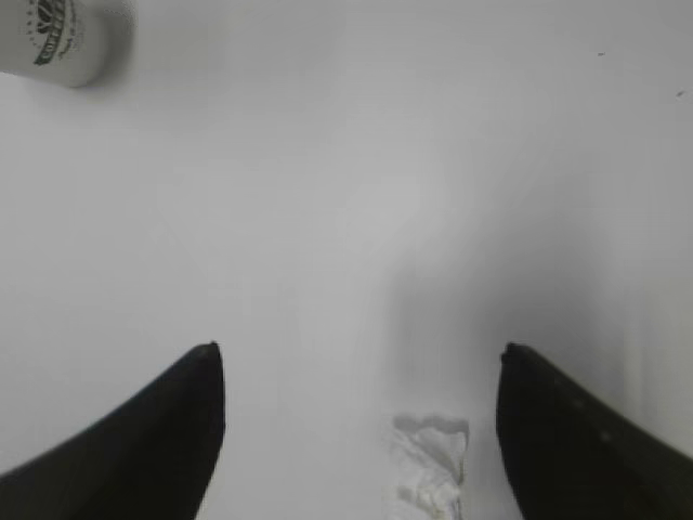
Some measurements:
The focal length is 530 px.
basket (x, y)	Not in this picture
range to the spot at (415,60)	330 mm
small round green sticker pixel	No small round green sticker visible
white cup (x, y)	(60,38)
